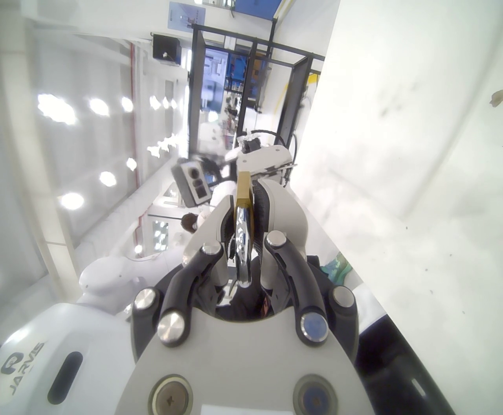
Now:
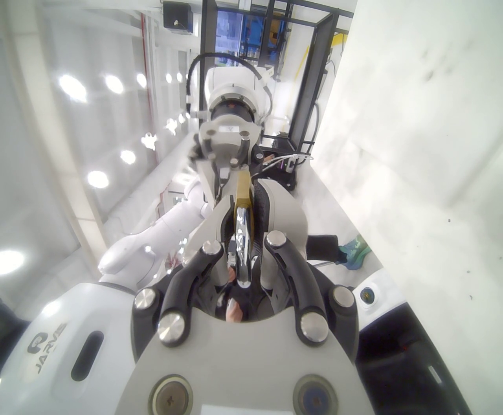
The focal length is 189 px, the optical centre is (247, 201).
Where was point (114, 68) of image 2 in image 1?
[101, 92]
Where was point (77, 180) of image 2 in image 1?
[50, 201]
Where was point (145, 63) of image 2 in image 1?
[132, 89]
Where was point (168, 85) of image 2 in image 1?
[154, 111]
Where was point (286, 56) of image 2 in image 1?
[267, 91]
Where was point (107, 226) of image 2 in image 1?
[79, 251]
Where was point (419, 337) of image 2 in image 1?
[401, 351]
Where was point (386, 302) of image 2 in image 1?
[367, 317]
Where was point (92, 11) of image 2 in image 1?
[82, 37]
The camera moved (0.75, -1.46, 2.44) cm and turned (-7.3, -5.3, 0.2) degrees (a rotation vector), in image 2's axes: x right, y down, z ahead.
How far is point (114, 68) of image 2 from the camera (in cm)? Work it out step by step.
In image 1: (101, 92)
Lens distortion: too large to triangulate
Depth by eye ≈ 349.9 cm
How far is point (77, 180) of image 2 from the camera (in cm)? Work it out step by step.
In image 1: (50, 201)
Lens distortion: too large to triangulate
Depth by eye ≈ 270.7 cm
